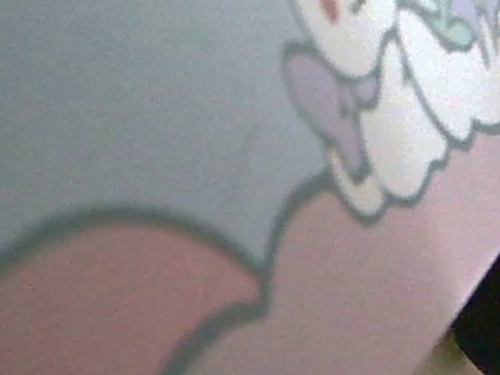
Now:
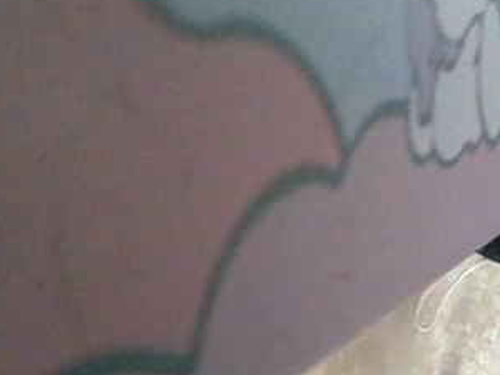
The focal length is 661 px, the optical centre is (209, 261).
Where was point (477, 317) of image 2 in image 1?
out of view
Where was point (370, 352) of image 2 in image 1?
out of view
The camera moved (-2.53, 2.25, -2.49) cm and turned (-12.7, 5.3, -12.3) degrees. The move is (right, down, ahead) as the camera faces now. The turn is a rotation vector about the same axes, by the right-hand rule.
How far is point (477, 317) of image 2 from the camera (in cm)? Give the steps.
Match in image 1: out of view, so can't triangulate
Depth ≈ 42.6 cm
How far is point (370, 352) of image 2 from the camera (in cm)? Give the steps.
Match in image 1: out of view, so can't triangulate
Depth ≈ 26.8 cm
